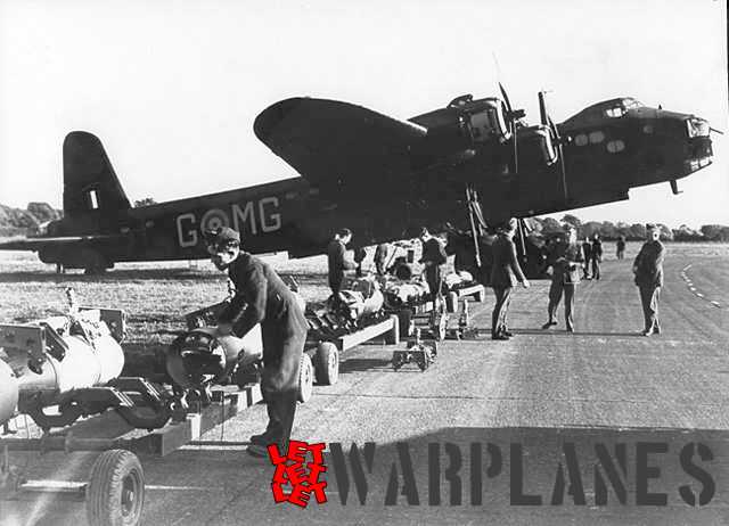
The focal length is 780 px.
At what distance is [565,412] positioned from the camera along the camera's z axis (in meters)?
8.14

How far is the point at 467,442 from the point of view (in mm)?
6953

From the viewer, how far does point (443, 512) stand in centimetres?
518

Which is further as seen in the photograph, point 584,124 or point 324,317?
point 584,124

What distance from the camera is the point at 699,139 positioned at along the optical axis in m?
17.3

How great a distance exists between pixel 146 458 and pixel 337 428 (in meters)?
1.82

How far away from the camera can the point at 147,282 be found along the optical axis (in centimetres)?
2819

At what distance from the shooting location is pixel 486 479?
5.89m

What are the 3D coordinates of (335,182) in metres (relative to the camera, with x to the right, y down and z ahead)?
(-0.65, -1.81, 17.53)

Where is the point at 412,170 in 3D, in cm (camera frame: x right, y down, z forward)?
(105, -201, 1689)

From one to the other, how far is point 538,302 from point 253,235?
8677 millimetres

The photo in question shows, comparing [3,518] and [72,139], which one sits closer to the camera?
[3,518]

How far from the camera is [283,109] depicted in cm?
1487

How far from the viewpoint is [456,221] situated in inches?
690

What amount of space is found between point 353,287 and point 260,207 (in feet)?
22.8

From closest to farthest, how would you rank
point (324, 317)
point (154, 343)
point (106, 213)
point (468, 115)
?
point (324, 317), point (154, 343), point (468, 115), point (106, 213)

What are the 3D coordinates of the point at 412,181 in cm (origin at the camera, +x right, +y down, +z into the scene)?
(106, -179, 1711)

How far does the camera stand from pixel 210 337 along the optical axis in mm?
6387

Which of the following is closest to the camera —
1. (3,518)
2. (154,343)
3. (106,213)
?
(3,518)

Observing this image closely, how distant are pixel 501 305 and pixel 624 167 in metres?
5.36

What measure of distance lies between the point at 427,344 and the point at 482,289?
1045 cm

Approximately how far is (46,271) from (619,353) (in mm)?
31790

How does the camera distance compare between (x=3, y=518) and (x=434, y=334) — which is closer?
(x=3, y=518)
